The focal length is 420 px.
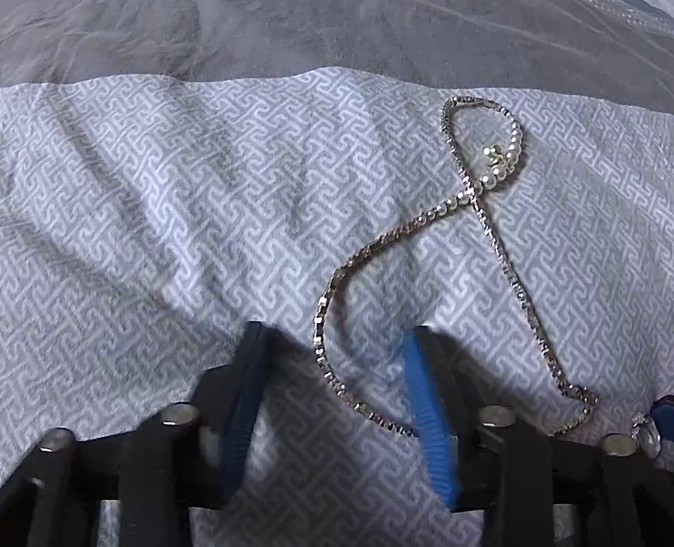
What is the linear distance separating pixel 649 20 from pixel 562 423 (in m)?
0.43

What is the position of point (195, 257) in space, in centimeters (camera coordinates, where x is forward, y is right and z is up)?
(11.3, -3.9, 0.4)

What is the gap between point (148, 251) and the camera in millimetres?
112

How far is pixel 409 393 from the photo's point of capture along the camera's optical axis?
0.324 feet

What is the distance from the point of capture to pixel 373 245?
0.12 meters

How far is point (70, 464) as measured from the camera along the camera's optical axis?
6.2 centimetres

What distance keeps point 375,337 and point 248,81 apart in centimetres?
11.2

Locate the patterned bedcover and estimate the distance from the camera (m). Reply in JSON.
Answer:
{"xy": [89, 241], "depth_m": 0.111}

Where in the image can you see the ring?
(646, 435)

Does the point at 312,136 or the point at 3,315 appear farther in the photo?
the point at 312,136

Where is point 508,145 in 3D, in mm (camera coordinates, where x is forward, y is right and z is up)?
(147, 66, 48)

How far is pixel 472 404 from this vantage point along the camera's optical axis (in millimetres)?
85

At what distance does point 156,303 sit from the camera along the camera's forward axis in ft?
0.35

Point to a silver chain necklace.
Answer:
[500, 241]

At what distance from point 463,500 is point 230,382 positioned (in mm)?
54

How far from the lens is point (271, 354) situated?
0.10 metres

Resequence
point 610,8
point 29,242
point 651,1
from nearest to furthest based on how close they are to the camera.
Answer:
point 29,242 < point 610,8 < point 651,1

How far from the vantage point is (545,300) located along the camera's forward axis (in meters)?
0.12

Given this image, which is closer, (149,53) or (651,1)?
(149,53)

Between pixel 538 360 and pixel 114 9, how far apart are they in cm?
26.1
